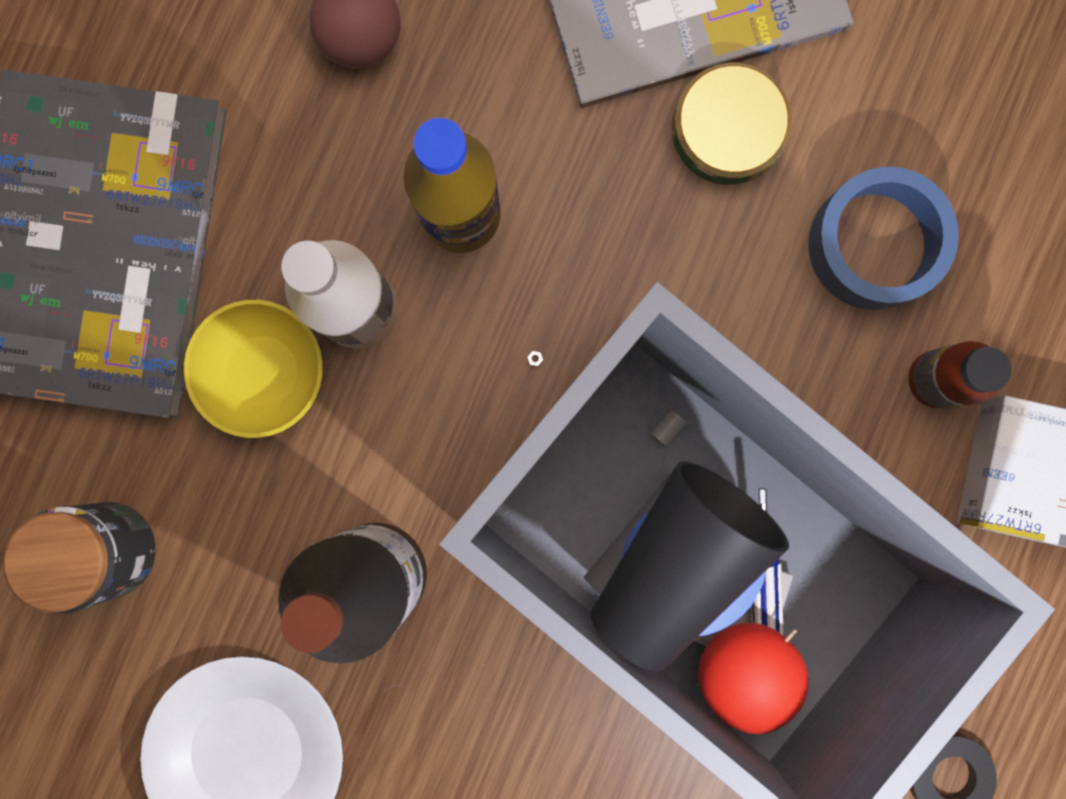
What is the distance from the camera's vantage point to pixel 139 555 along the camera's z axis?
0.966m

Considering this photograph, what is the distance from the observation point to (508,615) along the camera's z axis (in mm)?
1012

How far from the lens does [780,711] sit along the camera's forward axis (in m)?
0.906

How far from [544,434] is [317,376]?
0.249 meters

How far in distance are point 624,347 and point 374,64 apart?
34.4 centimetres

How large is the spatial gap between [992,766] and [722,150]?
19.23 inches

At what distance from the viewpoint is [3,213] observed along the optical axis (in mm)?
996

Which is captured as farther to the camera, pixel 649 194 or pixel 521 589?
pixel 649 194

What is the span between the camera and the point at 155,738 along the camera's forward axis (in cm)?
99.2

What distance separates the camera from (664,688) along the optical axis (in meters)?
0.889

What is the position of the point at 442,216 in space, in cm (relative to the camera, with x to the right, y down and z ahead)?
(-5.8, -11.8, 87.9)

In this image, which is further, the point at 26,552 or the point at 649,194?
the point at 649,194

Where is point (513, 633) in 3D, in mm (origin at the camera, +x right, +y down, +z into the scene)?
(-15, 174, 1012)

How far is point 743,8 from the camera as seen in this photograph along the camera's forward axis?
3.328 feet

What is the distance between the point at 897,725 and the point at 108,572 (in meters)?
0.518

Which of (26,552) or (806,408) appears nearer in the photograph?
(806,408)

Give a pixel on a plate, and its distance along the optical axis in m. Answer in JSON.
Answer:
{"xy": [242, 736], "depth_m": 1.005}

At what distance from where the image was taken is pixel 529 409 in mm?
1018
